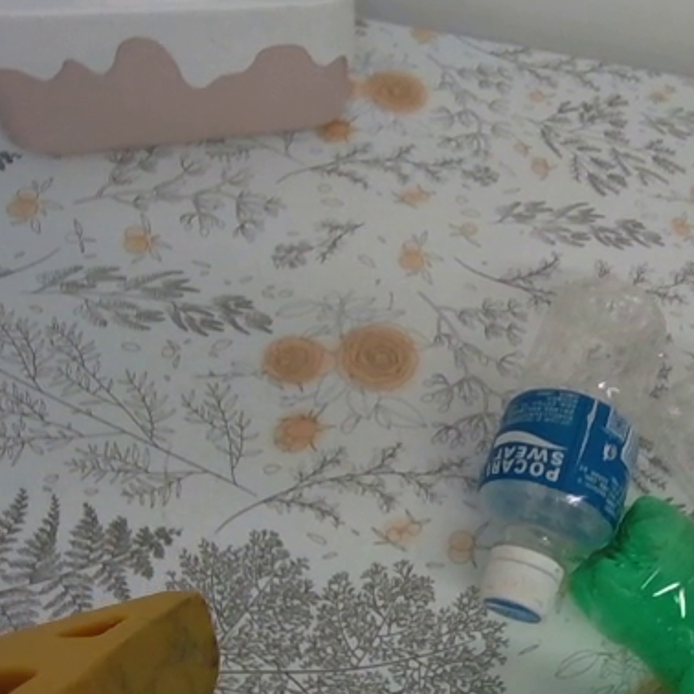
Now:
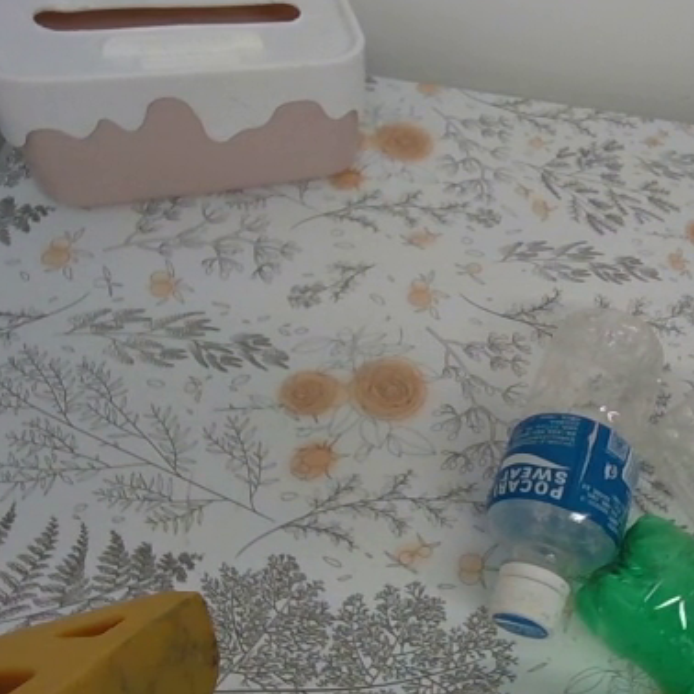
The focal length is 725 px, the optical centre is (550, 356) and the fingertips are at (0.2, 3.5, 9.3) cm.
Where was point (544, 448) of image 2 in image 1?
[540, 427]
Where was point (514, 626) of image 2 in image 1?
[507, 611]
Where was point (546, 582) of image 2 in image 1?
[540, 567]
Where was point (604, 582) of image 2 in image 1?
[600, 567]
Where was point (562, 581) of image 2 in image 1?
[557, 565]
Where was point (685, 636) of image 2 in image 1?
[683, 625]
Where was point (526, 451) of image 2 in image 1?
[522, 429]
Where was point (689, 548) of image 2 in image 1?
[688, 531]
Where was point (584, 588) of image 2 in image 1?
[579, 570]
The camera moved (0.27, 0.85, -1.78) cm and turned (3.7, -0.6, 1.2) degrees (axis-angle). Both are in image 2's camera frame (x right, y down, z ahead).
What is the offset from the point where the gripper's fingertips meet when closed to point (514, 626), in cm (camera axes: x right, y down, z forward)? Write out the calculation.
Same point in image 1: (507, 611)
Lens distortion: small
Without the rotation = (507, 611) rotated by (-3.7, 0.6, -1.2) degrees = (520, 666)
Shift in y = 666 - 626 = 40 px
Pixels from centre = 666 - 356 = 310 px
Depth = (focal length * move down - pixels from centre * move ahead) / shift = (725 * 0.85 - 310 * (-1.78)) / 40 = (616.25 - (-551.8)) / 40 = 1168.05 / 40 = 29.2 cm
Right of the camera = (x - centre x) * depth / focal length = (514 - 550) * 29.2 / 725 = -1.4 cm
Down from the camera = (y - centre y) * depth / focal length = (626 - 356) * 29.2 / 725 = 10.9 cm
From the fingertips = (right, down, depth) - fingertips = (-1.4, 10.9, 29.2) - (0.2, 3.5, 9.3) = (-1.6, 7.4, 19.9) cm
If I closed now, would that point be between the fingertips? no
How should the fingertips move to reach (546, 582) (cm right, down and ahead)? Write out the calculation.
Same point in image 1: (540, 567)
Lens distortion: small
Without the rotation = (540, 567) rotated by (-3.7, 0.6, -1.2) degrees = (552, 619)
Shift in y = 619 - 582 = 37 px
Pixels from centre = 619 - 356 = 263 px
Depth = (focal length * move down - pixels from centre * move ahead) / shift = (725 * 0.85 - 263 * (-1.78)) / 37 = (616.25 - (-468.14)) / 37 = 1084.39 / 37 = 29.3 cm
Right of the camera = (x - centre x) * depth / focal length = (546 - 550) * 29.3 / 725 = -0.2 cm
Down from the camera = (y - centre y) * depth / focal length = (582 - 356) * 29.3 / 725 = 9.1 cm
From the fingertips = (right, down, depth) - fingertips = (-0.2, 9.1, 29.3) - (0.2, 3.5, 9.3) = (-0.4, 5.6, 20.0) cm
If I closed now, would that point be between the fingertips? no
